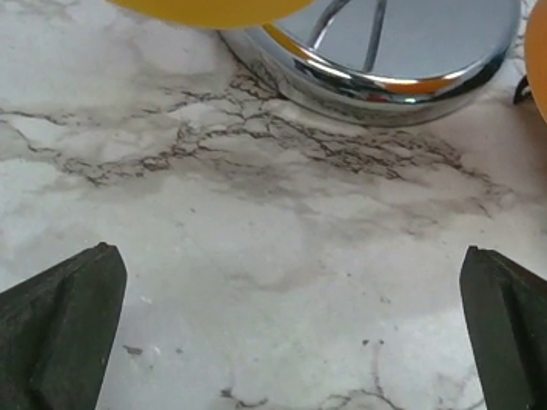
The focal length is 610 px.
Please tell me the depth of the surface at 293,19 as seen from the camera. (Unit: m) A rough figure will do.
Along the camera's viewing axis, the surface at 293,19 is 0.23 m out.
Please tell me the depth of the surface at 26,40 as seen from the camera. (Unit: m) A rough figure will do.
Along the camera's viewing axis, the surface at 26,40 is 0.23 m out.
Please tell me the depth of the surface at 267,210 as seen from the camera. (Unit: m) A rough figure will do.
Along the camera's viewing axis, the surface at 267,210 is 0.22 m out.
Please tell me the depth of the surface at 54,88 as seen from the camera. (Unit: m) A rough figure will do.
Along the camera's viewing axis, the surface at 54,88 is 0.22 m out.
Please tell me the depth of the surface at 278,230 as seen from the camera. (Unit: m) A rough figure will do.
Along the camera's viewing axis, the surface at 278,230 is 0.22 m out.
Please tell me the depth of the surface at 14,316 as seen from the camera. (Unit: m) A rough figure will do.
Along the camera's viewing axis, the surface at 14,316 is 0.10 m out.
